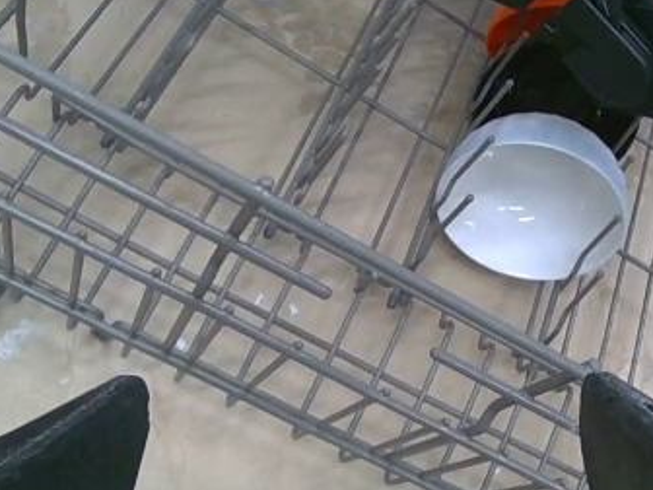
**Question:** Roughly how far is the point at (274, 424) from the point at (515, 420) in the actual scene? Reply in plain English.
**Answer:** Somewhere around 15.7 centimeters.

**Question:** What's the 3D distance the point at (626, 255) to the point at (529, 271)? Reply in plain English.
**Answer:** About 12.4 centimeters apart.

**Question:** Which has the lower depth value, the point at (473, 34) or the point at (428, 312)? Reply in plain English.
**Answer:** The point at (428, 312), I think.

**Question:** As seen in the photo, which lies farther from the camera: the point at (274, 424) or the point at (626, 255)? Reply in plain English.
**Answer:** The point at (626, 255).

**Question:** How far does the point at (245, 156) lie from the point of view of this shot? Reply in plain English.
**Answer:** Looks like 49.9 centimeters.

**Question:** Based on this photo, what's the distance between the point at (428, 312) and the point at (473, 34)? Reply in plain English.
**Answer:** I'd say 23.9 centimeters.

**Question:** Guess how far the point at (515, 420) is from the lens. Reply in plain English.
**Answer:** 47.8 centimeters or so.

